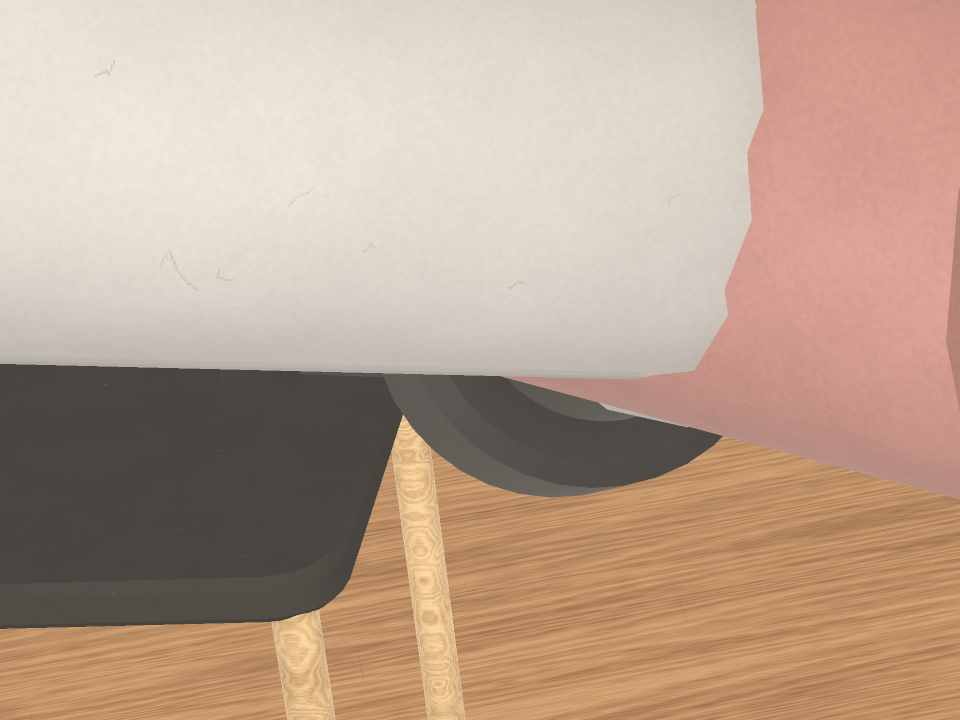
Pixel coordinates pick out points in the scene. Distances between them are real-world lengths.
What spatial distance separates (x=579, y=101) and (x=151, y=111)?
47 millimetres

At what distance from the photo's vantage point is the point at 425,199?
0.935 feet

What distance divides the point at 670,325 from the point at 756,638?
201.8 centimetres

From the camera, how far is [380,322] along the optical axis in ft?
0.964

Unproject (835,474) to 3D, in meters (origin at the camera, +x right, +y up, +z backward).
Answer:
(0.329, -0.106, -2.541)

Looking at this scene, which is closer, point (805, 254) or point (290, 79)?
point (290, 79)

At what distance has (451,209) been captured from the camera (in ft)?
0.940

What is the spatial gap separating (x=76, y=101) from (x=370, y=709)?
2.023m

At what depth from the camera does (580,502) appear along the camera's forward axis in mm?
2545

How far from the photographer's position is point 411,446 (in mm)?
1942

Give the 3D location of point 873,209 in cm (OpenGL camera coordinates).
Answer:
(4.2, 1.6, -29.1)

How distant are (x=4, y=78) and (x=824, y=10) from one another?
0.091 m

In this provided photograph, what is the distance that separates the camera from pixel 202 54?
273 mm

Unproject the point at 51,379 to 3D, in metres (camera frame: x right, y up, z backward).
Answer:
(-0.284, -0.013, -1.821)

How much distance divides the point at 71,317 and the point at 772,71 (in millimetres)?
81

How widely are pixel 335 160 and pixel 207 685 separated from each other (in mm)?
2079

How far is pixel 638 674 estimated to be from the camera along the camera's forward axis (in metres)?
2.270

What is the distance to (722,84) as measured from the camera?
29.9 cm

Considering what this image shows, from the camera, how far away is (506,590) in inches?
95.09

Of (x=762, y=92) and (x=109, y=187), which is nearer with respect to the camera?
(x=109, y=187)
